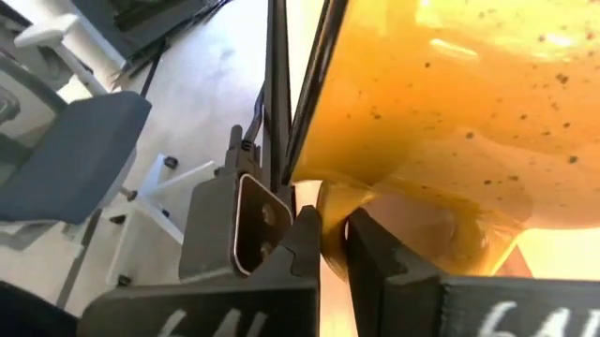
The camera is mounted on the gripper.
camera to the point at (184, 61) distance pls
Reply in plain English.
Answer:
Close to 2.299 metres.
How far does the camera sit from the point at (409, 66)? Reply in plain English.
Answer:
The point at (409, 66) sits about 0.067 metres away.
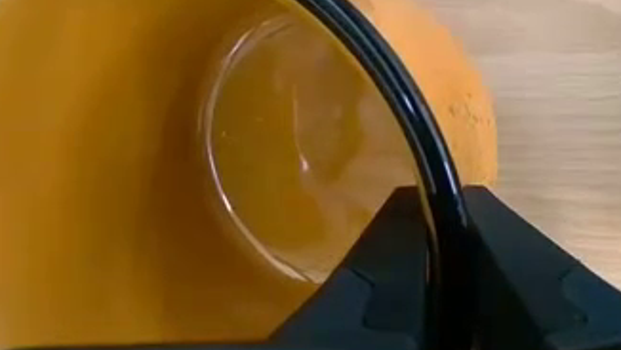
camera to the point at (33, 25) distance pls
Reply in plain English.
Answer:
Close to 0.118 metres.
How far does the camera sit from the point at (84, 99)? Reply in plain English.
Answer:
The point at (84, 99) sits about 0.136 metres away.
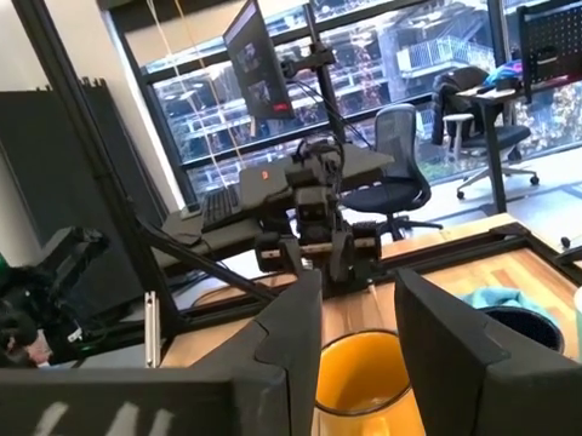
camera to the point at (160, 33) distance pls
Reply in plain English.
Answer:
Close to 3.493 metres.
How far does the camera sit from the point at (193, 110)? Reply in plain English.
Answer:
The point at (193, 110) sits about 3.681 metres away.
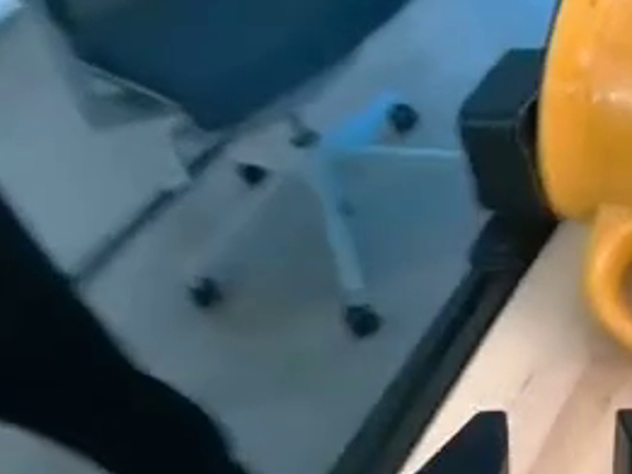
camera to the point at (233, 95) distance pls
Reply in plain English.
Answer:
Close to 1.241 metres.
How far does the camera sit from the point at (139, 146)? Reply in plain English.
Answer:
The point at (139, 146) sits about 2.300 metres away.
